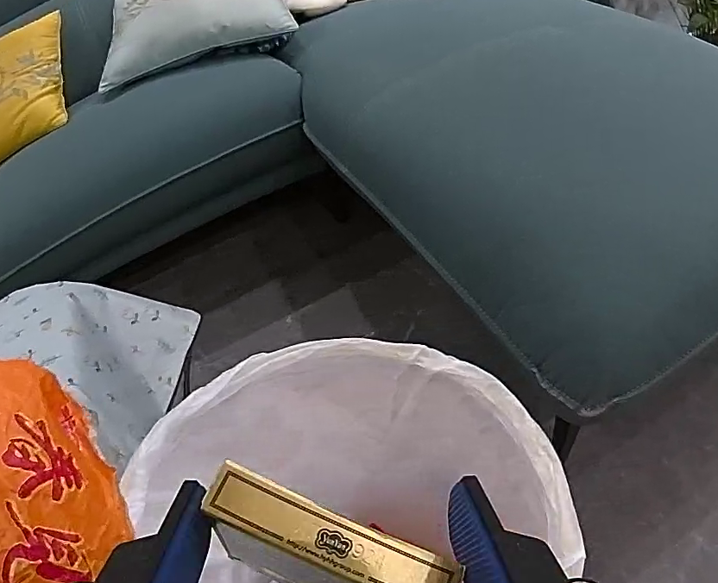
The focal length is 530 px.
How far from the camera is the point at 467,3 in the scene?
966 millimetres

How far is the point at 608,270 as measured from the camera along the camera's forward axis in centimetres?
44.3

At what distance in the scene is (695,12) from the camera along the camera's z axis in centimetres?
119.9

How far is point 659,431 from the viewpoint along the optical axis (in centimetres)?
70.1

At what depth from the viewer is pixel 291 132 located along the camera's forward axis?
94.1 centimetres

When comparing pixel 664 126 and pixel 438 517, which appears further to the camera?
pixel 664 126

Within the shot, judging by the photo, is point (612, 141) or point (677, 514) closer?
point (612, 141)

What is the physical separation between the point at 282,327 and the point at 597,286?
66.8cm

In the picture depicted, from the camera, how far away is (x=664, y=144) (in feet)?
1.755

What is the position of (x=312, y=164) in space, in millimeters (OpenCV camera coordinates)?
(-90, -256, 1049)

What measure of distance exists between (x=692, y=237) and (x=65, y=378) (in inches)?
22.97

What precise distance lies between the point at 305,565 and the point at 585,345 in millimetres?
392

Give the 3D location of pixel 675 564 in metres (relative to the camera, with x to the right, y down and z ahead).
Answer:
(0.430, 0.344, 0.553)

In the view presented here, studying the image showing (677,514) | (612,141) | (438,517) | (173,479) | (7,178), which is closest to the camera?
(173,479)

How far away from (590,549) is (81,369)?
0.637 m

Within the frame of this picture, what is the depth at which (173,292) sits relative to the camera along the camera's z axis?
113.6cm

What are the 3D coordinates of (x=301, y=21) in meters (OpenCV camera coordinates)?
(-0.125, -0.638, 1.140)

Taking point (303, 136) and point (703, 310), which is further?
point (303, 136)

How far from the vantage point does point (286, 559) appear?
3.87 inches

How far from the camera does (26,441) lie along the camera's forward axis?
6.08 inches

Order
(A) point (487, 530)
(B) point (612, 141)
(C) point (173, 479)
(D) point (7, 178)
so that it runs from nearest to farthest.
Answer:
1. (A) point (487, 530)
2. (C) point (173, 479)
3. (B) point (612, 141)
4. (D) point (7, 178)

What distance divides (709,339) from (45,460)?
1.778 feet

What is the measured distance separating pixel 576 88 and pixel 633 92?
0.264 ft
